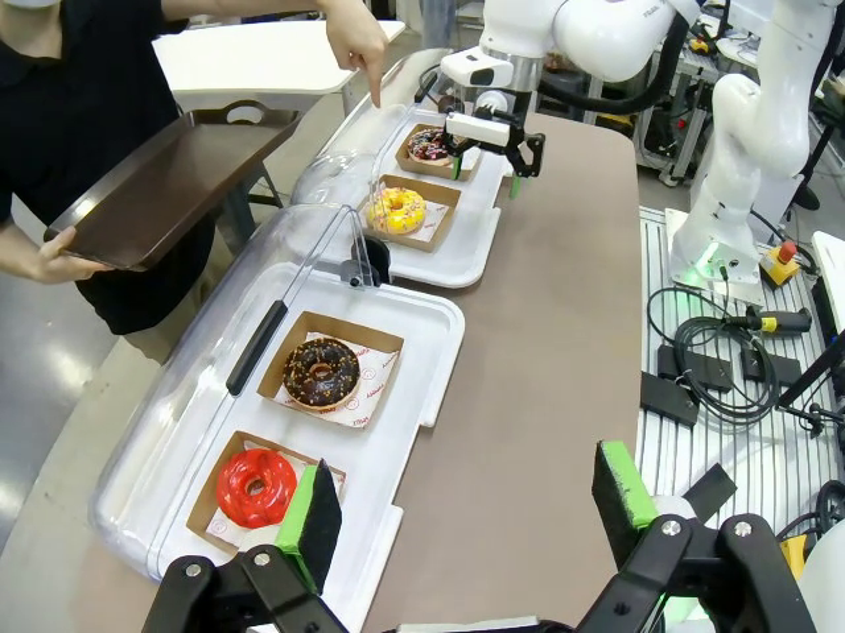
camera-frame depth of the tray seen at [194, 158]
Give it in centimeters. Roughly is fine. I'd say 54 cm.
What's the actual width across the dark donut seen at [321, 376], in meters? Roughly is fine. The dark donut seen at [321, 376]: about 0.09 m.
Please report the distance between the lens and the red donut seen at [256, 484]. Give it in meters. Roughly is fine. 0.48 m from the camera.
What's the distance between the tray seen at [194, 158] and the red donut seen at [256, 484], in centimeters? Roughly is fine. Close to 41 cm.
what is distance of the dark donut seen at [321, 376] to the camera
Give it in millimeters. Looks like 553 mm.
